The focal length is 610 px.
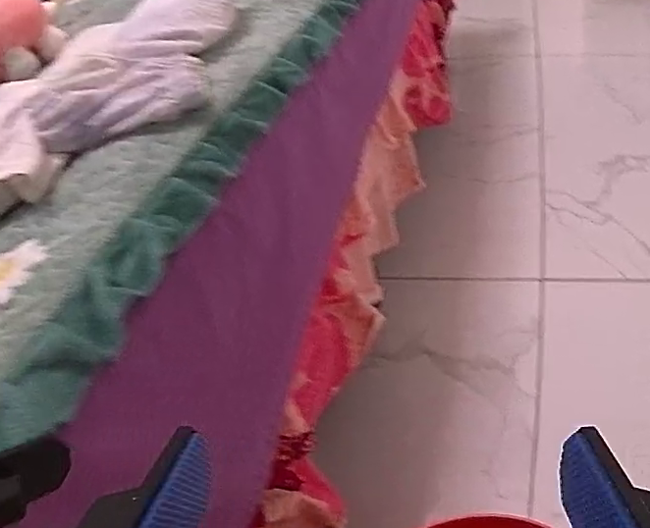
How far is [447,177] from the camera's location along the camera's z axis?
1175 millimetres

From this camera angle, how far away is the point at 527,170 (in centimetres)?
112.8

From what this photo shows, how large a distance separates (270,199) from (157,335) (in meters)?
0.18

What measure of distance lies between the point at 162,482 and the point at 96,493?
24.8 cm

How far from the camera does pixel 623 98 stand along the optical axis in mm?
1230

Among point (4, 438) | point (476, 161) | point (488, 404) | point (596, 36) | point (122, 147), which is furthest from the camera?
point (596, 36)

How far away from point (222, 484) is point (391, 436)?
17.43 inches

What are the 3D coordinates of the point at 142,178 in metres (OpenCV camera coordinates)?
(-0.131, -0.061, 0.419)

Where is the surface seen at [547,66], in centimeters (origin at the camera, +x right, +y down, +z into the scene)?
(55.1, -50.4, 140.0)

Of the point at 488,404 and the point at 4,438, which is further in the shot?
the point at 488,404

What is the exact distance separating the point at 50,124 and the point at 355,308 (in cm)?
39.7

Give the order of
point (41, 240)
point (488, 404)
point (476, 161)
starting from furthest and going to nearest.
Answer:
point (476, 161)
point (488, 404)
point (41, 240)

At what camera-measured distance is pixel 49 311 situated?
33.1cm

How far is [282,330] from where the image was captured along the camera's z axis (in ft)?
1.68

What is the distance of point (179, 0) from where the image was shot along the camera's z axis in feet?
1.84

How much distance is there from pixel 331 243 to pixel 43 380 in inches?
14.18

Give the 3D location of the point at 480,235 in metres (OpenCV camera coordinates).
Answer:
(0.271, -0.051, 1.037)

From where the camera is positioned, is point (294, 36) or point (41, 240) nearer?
point (41, 240)

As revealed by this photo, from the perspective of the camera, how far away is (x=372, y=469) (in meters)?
0.78

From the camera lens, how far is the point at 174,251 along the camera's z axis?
397 mm

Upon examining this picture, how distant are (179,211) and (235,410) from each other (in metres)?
0.15

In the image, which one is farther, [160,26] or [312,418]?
[312,418]

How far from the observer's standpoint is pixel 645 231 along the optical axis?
3.090 ft
